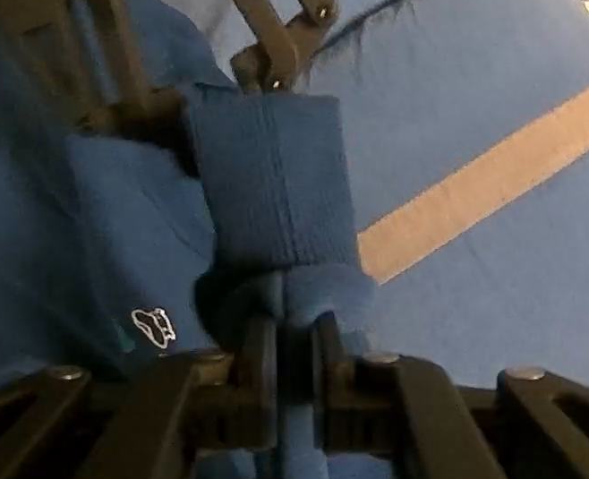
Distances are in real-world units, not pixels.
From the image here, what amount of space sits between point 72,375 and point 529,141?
1.533 ft

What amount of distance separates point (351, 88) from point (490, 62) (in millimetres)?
116

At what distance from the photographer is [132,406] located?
0.274ft

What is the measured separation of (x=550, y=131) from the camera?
0.494 m

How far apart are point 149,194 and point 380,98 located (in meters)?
0.218

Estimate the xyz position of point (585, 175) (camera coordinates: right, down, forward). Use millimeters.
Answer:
(225, -45, 482)

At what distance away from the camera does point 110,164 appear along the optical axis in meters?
0.383

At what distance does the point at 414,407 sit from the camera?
0.277 ft

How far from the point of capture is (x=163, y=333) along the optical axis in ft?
1.119

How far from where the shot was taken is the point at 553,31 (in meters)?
0.515

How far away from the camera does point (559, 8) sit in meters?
0.523

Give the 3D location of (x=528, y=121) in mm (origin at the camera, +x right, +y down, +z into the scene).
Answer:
(184, -90, 498)

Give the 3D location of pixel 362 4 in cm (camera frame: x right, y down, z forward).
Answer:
(6.1, -20.7, 56.6)

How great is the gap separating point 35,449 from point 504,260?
0.453 meters

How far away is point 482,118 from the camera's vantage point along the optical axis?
0.505 metres

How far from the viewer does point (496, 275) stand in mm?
484

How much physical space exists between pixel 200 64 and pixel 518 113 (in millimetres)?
251

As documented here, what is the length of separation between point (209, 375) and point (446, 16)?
1.617 ft
